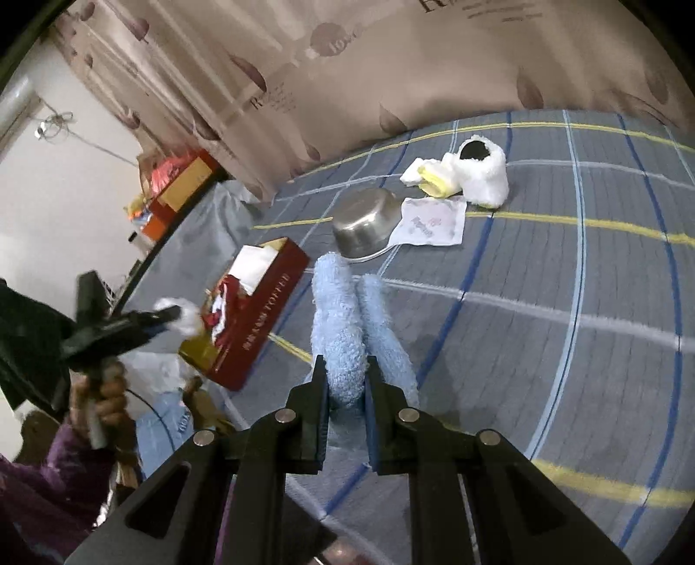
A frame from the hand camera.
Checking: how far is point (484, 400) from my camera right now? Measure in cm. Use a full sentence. Point (484, 400) is at a depth of 15.6 centimeters.
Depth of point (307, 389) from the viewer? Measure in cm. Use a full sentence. Point (307, 389) appears at a camera distance of 9.1 centimeters.
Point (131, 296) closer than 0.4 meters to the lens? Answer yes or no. no
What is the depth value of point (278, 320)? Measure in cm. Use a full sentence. Relative to the camera, point (278, 320) sits at a depth of 36.2 centimeters.
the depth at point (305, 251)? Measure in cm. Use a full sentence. Point (305, 251) sits 43.9 centimeters from the camera.
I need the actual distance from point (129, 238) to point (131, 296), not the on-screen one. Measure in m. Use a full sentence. Point (129, 238) and point (131, 296) are 0.481 meters apart.
